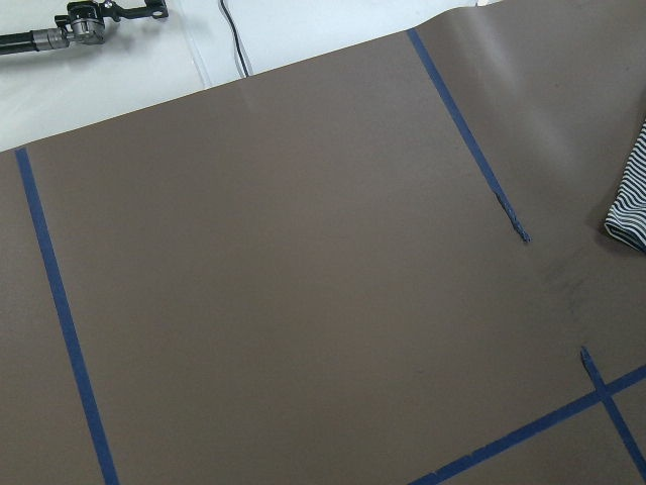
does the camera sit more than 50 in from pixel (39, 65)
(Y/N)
N
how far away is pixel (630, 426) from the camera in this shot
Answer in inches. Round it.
16 in
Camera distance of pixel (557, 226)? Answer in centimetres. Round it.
45 cm
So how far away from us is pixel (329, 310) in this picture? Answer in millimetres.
410 mm
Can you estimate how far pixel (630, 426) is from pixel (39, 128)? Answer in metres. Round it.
0.66 m
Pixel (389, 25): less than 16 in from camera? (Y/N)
N
